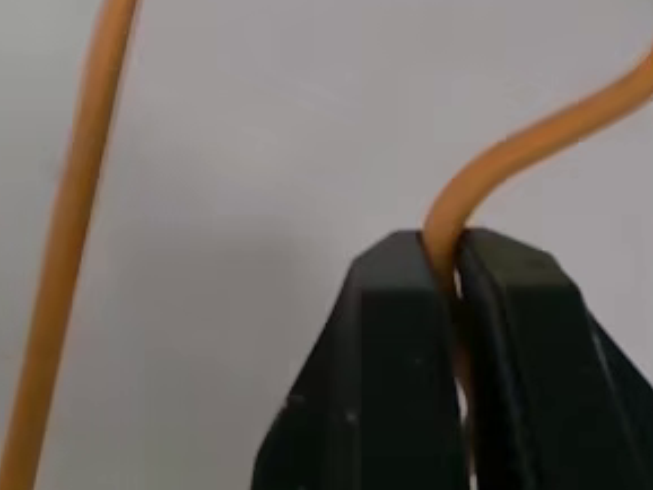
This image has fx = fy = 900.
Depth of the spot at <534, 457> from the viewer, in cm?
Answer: Roughly 6.5 cm.
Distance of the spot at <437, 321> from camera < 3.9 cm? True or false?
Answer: False.
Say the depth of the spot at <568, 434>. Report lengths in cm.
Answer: Roughly 6.6 cm.
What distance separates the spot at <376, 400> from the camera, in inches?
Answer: Roughly 2.7 in.
